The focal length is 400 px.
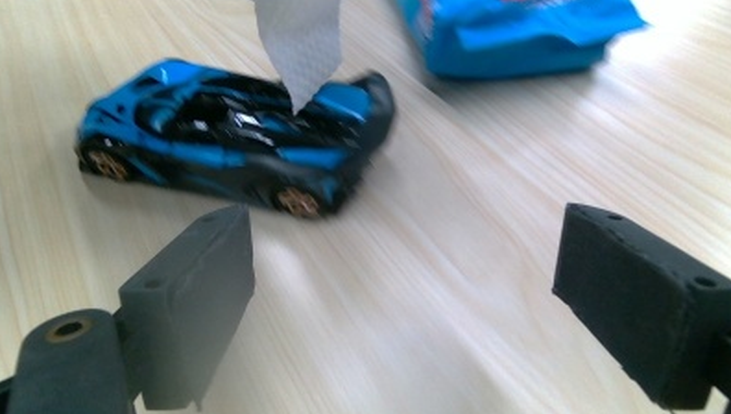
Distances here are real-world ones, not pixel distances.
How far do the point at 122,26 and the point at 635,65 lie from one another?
343 mm

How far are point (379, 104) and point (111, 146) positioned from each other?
0.377 feet

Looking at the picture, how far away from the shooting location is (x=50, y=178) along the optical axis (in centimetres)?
18.9

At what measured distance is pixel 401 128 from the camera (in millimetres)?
211

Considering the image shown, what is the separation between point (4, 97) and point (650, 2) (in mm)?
440

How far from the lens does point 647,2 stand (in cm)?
30.0

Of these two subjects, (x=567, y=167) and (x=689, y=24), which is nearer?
(x=567, y=167)

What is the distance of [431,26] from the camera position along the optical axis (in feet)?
0.709

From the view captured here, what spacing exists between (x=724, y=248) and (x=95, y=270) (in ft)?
0.842

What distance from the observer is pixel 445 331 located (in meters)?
0.143

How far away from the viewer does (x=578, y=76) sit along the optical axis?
0.240 metres

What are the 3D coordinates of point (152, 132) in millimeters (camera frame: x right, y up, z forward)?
(-92, 32, 173)

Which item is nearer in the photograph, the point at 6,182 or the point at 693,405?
the point at 693,405

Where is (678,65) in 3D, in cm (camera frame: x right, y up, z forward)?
(19.8, 9.0, 24.8)

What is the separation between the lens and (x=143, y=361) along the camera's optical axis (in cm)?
6.6

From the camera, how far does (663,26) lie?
27.8 cm

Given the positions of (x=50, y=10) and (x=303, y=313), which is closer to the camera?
(x=303, y=313)

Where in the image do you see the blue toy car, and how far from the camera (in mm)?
(233, 154), 162 mm
